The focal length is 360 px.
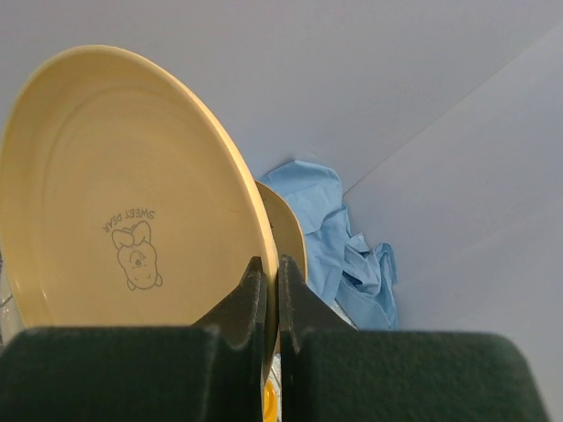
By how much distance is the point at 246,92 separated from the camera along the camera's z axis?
49.3cm

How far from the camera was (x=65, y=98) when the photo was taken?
0.178 meters

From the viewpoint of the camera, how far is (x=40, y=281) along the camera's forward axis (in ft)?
0.712

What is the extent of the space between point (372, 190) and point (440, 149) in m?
0.160

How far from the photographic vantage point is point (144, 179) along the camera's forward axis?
178 mm

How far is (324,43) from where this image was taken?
1.532 feet

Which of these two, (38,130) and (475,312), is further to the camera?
(475,312)

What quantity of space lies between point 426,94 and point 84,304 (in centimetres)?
61.6

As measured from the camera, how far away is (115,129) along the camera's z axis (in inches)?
7.00

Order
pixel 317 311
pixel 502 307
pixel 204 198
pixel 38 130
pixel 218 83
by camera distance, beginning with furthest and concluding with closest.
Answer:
pixel 502 307
pixel 218 83
pixel 38 130
pixel 204 198
pixel 317 311

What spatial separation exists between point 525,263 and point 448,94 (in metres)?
0.316

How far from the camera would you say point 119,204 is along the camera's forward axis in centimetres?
18.9

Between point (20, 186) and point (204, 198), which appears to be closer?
point (204, 198)

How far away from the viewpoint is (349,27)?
0.459 metres

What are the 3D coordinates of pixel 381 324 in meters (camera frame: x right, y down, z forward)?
(0.174, 0.198, 0.625)

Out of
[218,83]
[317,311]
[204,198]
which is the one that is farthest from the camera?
[218,83]

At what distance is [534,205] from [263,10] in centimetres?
50.7

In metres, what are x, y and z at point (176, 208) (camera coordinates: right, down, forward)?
(-0.050, -0.001, 0.173)

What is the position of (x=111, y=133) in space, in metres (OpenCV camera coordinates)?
(-0.085, -0.039, 0.180)

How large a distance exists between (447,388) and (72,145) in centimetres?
21.3

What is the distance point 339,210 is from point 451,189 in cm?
20.9

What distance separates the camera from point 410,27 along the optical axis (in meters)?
0.493

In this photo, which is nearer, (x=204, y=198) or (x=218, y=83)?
(x=204, y=198)
